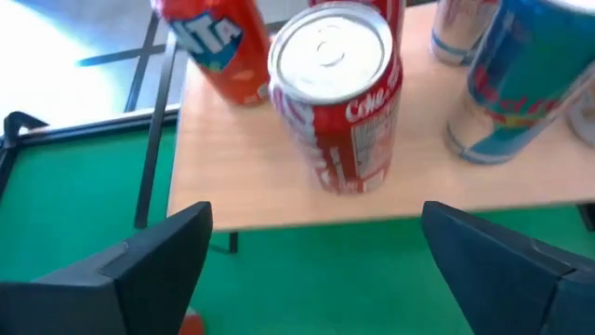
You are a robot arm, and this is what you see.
Query: Suppose the red Fanta can at <214, 46> stays put and the red Coca-Cola can at <339, 102> is blown away from it. Would the red Coca-Cola can at <339, 102> drift to the right in the photo?
Result: yes
Query: Which direction word would mislead someone about where the red Coca-Cola can at <339, 102> is relative to the red Fanta can at <214, 46>, left or right?
Result: left
Query: With only the camera's flash lighting them and equally reflective surfaces, which should I tell someone will look dimmer, the red Fanta can at <214, 46> or the red Coca-Cola can at <339, 102>?
Result: the red Fanta can
